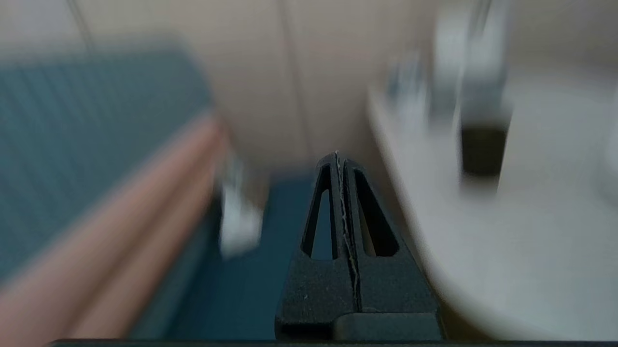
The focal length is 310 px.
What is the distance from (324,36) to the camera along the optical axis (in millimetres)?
1255

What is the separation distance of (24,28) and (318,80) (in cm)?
110.1

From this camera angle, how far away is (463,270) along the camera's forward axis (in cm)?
38.2

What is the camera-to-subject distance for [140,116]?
89.3 centimetres

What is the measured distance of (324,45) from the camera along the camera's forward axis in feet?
4.164

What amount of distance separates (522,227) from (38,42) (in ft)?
5.276

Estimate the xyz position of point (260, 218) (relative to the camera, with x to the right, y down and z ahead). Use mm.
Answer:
(-171, 144, 1112)

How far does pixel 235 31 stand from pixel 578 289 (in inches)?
50.61

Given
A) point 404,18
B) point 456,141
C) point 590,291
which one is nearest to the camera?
point 590,291

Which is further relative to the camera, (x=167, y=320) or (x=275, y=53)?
(x=275, y=53)

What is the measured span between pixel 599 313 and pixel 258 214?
3.041 feet

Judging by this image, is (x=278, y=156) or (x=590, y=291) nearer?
(x=590, y=291)

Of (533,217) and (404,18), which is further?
(404,18)

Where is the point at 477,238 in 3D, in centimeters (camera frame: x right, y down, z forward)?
(23.0, 8.4, 42.9)

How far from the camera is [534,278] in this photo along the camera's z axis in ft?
1.163

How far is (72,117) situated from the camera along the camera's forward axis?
2.245 ft

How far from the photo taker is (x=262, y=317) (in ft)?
2.455

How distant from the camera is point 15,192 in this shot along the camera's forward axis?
1.803ft

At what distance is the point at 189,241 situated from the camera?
3.101 feet

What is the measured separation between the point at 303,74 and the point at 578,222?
110.0 centimetres

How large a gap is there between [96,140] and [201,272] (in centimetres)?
46.2

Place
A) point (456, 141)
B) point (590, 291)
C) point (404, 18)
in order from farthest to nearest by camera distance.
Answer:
1. point (404, 18)
2. point (456, 141)
3. point (590, 291)

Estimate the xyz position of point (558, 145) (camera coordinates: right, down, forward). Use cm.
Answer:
(49.7, -6.3, 62.2)
